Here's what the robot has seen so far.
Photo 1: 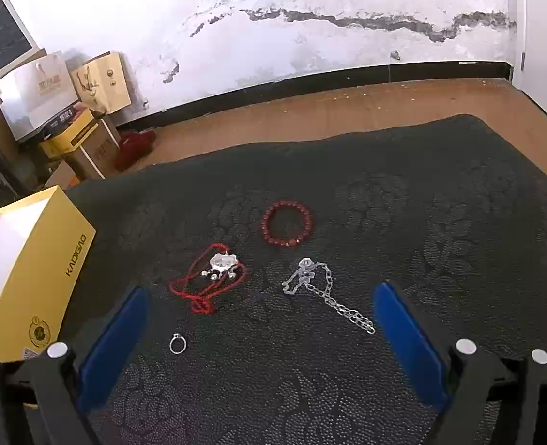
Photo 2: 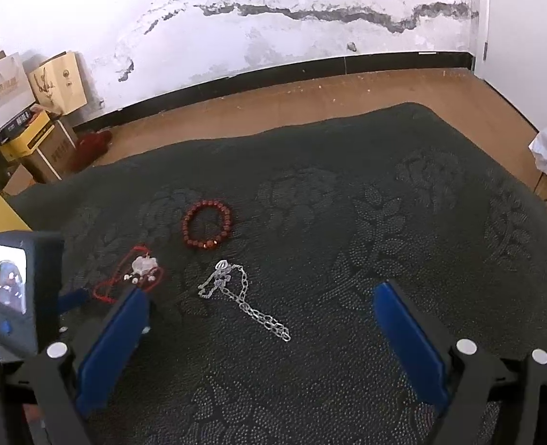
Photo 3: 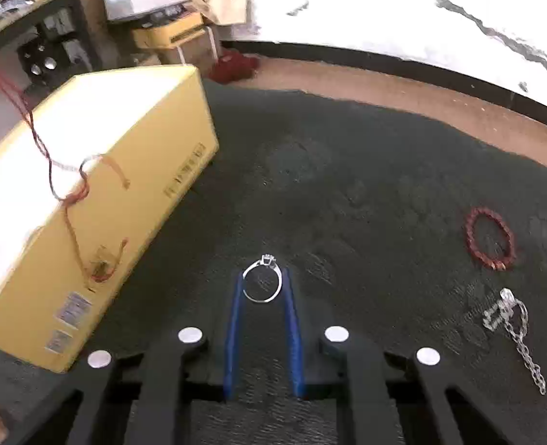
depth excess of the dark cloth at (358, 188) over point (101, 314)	6 cm
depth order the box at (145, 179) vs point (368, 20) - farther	point (368, 20)
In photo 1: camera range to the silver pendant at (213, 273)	32 cm
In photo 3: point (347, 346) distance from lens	8 cm
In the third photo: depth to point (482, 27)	87 cm
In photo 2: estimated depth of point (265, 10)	116 cm
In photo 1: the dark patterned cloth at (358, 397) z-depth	20 cm
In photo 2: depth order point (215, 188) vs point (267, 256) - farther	point (215, 188)
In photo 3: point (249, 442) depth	16 cm
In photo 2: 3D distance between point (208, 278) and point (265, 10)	138 cm
